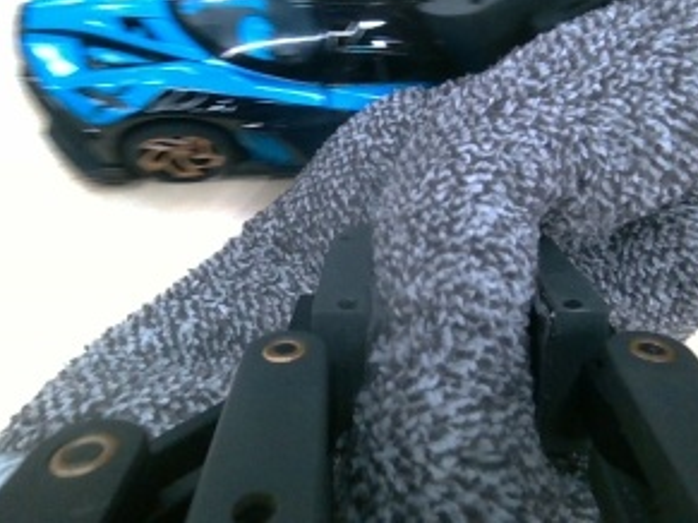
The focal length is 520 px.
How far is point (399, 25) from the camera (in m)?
0.12
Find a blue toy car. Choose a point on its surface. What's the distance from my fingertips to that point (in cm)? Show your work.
Where the fingertips would meet: pixel (433, 270), depth ≈ 11.4 cm
Blue toy car: pixel (207, 51), depth ≈ 10.9 cm
Forward = object depth - fingertip depth = 10.9 - 11.4 = -0.5 cm
Right of the fingertips ≈ -4.8 cm
Down from the fingertips ≈ -4.6 cm
Straight-line distance = sqrt(forward^2 + right^2 + down^2) = sqrt((-0.5)^2 + (-4.8)^2 + (-4.6)^2) = 6.7 cm
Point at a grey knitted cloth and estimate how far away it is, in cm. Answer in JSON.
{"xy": [567, 145], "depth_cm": 7.4}
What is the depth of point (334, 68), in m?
0.11
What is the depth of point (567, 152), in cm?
7.4
